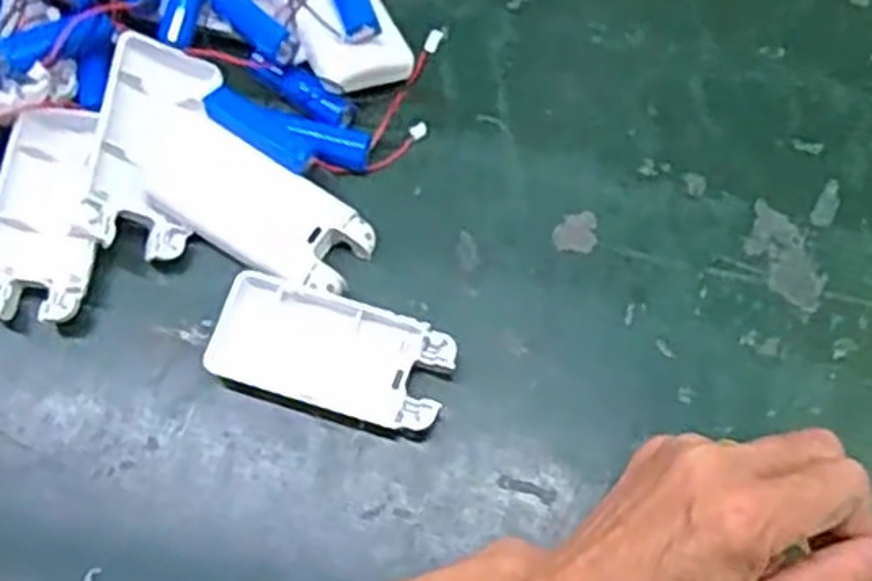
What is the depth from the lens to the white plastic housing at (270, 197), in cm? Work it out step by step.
Opposite edges: (162, 125), (369, 257)
Real size across the line of sight ≈ 10.4 cm
Size in the image = √((369 - 162)² + (257 - 125)²) = 246 px
Focal length ≈ 970 px
Depth = focal length × real size / size in the image = 970 × 10.4 / 246 = 41.0 cm
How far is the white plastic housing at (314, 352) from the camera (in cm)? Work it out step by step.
Opposite edges: (209, 336), (440, 407)
Real size across the line of sight ≈ 9.8 cm
Size in the image = √((440 - 209)² + (407 - 336)²) = 242 px
Depth = focal length × real size / size in the image = 970 × 9.8 / 242 = 39.3 cm
